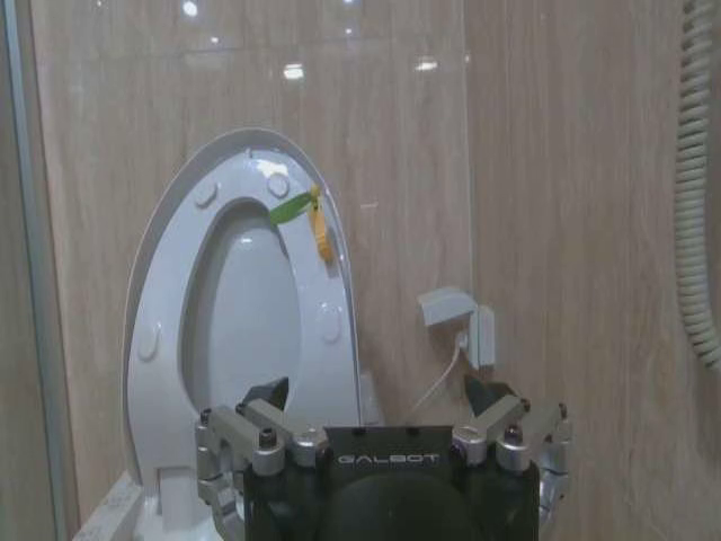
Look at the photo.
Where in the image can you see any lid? [254, 304]
